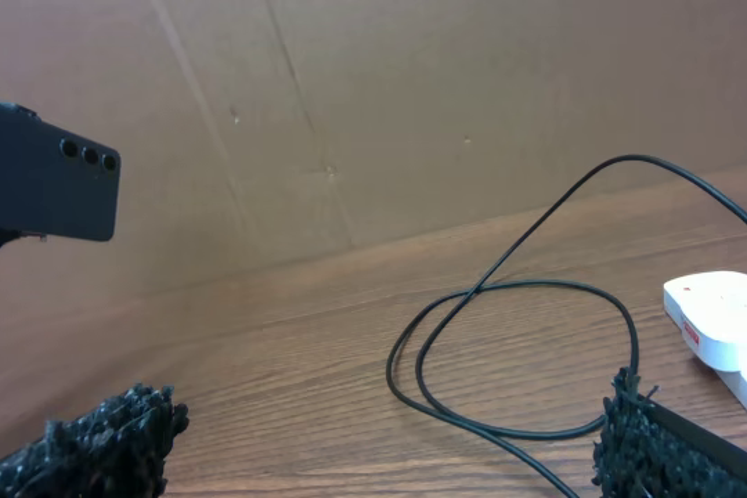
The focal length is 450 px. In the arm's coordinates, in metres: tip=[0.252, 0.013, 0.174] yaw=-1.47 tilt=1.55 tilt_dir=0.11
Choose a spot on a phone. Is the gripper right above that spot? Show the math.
Phone: pixel (38, 176)
Where the gripper would land: below the picture
Error right in the picture ~ -0.232 m
Error up in the picture ~ 0.215 m
Picture right, in the arm's axes = (cos(yaw), sin(yaw)) = (cos(-1.47), sin(-1.47)) = (0.101, -0.995)
Picture up, in the arm's axes = (-sin(yaw), cos(yaw)) = (0.995, 0.101)
Move = error right * picture right + error up * picture up = -0.232 * (0.101, -0.995) + 0.215 * (0.995, 0.101) = (0.190, 0.253) m
Goal = tip + move = (0.252, 0.013) + (0.190, 0.253) = (0.442, 0.266) m
Length of the move = sqrt(0.190**2 + 0.253**2) = 0.316 m
Lined up (within 0.02 m)? 0.316 >= 0.02, so no
